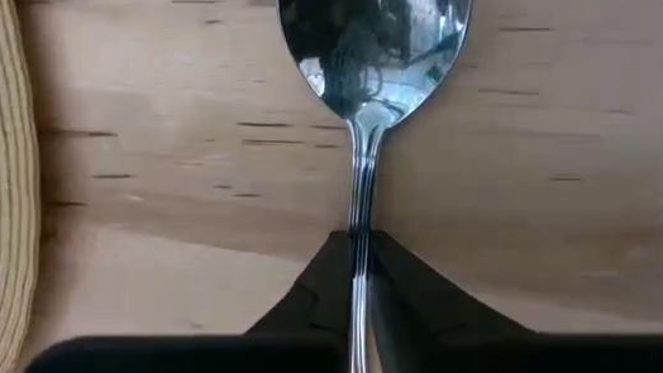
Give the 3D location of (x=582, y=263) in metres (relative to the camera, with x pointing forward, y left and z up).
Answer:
(0.105, -0.063, -0.019)

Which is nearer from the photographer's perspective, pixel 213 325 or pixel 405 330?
pixel 405 330

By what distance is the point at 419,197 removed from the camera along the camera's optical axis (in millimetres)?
106

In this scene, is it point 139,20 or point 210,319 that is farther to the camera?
point 210,319

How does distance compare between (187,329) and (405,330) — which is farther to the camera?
(187,329)

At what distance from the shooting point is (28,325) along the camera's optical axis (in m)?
0.152

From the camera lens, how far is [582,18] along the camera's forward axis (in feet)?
0.287

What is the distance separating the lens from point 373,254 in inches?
3.61

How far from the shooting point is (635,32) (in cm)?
8.7

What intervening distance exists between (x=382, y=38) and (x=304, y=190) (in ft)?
0.152

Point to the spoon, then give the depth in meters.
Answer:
(372, 23), 0.085 meters

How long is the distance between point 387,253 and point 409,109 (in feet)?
0.105

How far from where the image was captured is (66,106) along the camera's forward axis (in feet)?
0.385

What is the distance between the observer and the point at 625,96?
0.091 meters

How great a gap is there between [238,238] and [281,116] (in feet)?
0.132

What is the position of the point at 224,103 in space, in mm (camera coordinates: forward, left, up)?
(109, 29, 23)

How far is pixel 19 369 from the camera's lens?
0.161m

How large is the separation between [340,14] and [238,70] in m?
0.034
